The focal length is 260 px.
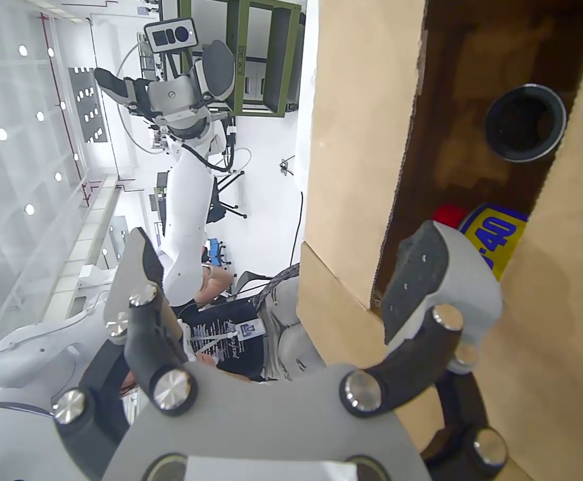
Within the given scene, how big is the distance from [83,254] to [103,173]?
75.97 inches

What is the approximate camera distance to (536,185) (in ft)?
0.681

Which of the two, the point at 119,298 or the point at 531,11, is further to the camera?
the point at 531,11

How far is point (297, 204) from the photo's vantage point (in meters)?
1.979

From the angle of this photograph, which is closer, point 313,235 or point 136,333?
point 136,333

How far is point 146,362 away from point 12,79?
7.016 m

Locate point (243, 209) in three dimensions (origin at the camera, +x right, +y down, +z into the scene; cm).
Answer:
(-63.6, -38.3, 320.0)

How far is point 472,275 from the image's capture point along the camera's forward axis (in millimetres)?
77

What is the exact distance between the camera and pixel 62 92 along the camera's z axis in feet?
15.679

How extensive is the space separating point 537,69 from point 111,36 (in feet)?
23.834

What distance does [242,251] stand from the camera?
137.47 inches

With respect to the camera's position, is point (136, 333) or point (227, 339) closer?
point (136, 333)

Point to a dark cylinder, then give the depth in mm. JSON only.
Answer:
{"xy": [525, 121], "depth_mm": 171}

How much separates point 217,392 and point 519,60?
0.312 metres

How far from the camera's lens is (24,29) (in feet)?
12.753

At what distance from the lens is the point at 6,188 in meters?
3.842

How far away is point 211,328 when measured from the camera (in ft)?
3.327

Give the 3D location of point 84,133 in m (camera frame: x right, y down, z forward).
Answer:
(-4.796, -2.454, 5.231)
